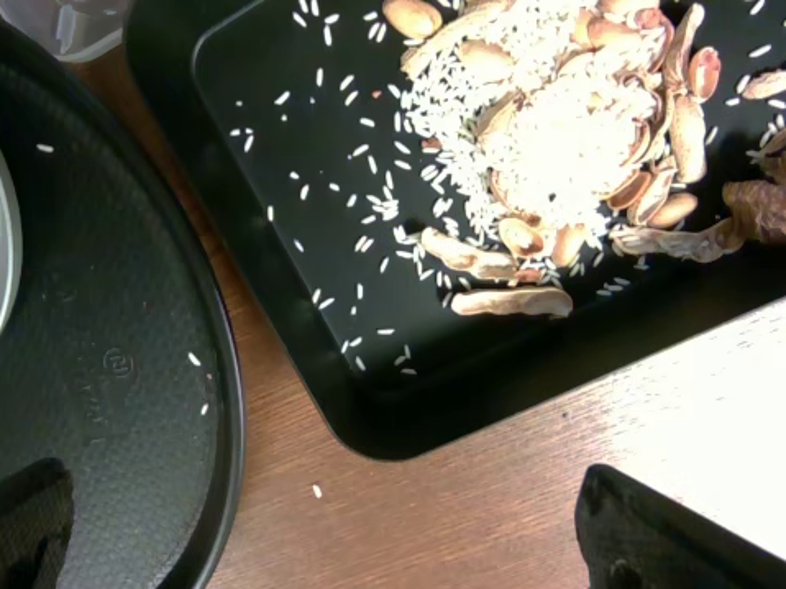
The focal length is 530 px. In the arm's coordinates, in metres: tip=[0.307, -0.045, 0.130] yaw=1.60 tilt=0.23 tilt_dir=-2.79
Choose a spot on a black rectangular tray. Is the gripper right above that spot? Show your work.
Black rectangular tray: at (222, 51)
Where the gripper would land: (347, 311)
Offset right in the image ≈ -0.050 m
Offset up in the image ≈ 0.104 m
Image right, in the arm's axes = (cos(yaw), sin(yaw)) = (cos(1.60), sin(1.60)) = (-0.029, 1.000)
Image up, in the arm's axes = (-sin(yaw), cos(yaw)) = (-1.000, -0.029)
Move = offset right × image right + offset up × image up = -0.050 × (-0.029, 1.000) + 0.104 × (-1.000, -0.029) = (-0.103, -0.053) m
Target = tip + move = (0.307, -0.045) + (-0.103, -0.053) = (0.204, -0.098) m
Length of the move = √((-0.103)² + (-0.053)²) = 0.116 m
Lined up (within 0.02 m)? 0.116 ≥ 0.02, so no
